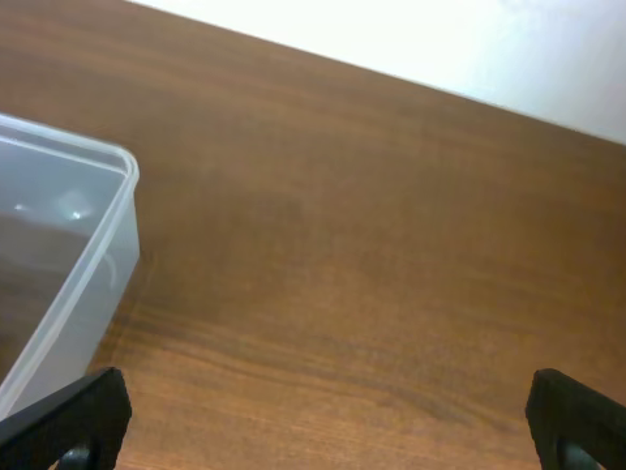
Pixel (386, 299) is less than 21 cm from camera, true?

No.

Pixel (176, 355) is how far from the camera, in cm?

Around 29.8 cm.

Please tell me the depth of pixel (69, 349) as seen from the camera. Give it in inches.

Around 9.4 in.

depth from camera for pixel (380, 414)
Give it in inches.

Around 11.9 in.

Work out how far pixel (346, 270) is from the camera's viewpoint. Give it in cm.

Around 36.6 cm.

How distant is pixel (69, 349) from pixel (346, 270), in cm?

Around 21.1 cm.

